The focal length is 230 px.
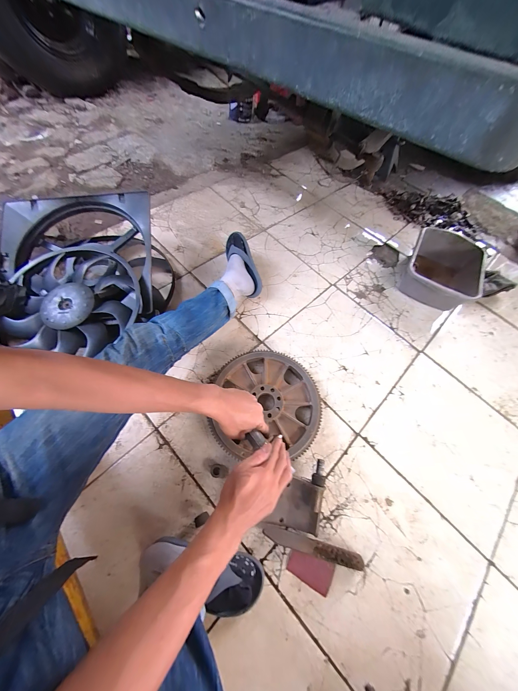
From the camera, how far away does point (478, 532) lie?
581 millimetres

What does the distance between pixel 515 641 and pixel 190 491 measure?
786 millimetres

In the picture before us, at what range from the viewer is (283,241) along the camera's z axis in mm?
1015

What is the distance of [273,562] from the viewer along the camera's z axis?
1.708 feet

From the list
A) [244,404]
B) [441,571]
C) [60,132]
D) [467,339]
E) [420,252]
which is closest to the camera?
[244,404]

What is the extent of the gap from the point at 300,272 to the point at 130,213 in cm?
64.4

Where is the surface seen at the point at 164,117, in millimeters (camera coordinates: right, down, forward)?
(-531, -1283, 1269)

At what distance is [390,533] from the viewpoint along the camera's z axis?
22.20 inches

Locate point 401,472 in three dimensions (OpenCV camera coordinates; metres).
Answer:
(0.397, 0.355, 0.629)

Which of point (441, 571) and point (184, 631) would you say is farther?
point (441, 571)

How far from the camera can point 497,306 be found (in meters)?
0.907

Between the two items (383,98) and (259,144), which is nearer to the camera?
(383,98)

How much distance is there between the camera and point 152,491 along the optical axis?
0.559 m

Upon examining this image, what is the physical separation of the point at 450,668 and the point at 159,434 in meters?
0.807

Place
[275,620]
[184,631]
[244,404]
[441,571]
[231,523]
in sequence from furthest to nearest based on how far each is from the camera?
1. [441,571]
2. [275,620]
3. [244,404]
4. [231,523]
5. [184,631]

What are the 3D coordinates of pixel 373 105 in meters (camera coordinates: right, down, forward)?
(0.213, -0.447, 0.420)

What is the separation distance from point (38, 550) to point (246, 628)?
0.446 metres

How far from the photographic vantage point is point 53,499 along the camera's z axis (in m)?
0.329

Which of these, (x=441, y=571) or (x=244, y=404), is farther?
(x=441, y=571)

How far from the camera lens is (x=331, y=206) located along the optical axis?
3.813 feet

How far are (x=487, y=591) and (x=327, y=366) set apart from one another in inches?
24.88

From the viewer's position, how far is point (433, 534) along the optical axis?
571 mm

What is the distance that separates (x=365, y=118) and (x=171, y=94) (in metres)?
1.482
